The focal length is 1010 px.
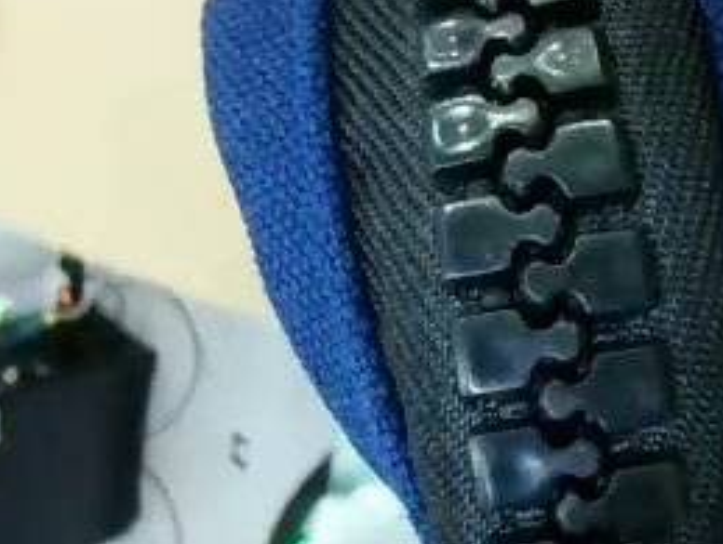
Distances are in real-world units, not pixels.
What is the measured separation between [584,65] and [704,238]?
1.4 centimetres

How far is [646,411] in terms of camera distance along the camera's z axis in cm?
6.6

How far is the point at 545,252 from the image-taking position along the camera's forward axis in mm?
66

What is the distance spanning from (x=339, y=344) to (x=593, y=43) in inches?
1.13

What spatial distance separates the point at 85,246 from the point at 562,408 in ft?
0.966

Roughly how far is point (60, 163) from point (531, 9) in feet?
0.941

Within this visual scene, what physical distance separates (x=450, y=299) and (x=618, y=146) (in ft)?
0.050

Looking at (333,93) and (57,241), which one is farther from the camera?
(57,241)

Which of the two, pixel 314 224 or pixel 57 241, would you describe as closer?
pixel 314 224

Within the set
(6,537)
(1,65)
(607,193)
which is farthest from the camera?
(6,537)

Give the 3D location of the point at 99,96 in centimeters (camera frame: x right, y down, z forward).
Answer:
(-8.6, -5.6, 31.9)

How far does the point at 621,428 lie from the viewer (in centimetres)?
6.6

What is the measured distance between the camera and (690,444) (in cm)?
6.6

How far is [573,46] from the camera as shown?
67 mm

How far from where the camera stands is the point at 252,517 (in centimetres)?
206.5

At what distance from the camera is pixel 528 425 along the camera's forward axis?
0.067 meters

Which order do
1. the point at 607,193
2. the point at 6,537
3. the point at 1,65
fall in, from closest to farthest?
the point at 607,193 → the point at 1,65 → the point at 6,537

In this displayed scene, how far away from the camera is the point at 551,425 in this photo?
67 millimetres

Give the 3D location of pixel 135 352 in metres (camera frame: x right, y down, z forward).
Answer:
(-0.491, 0.169, 2.158)

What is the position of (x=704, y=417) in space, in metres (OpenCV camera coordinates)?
(0.023, 0.010, 0.067)

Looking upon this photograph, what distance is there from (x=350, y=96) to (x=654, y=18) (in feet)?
0.074

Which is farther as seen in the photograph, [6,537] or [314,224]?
[6,537]

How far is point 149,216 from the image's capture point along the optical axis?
329 millimetres
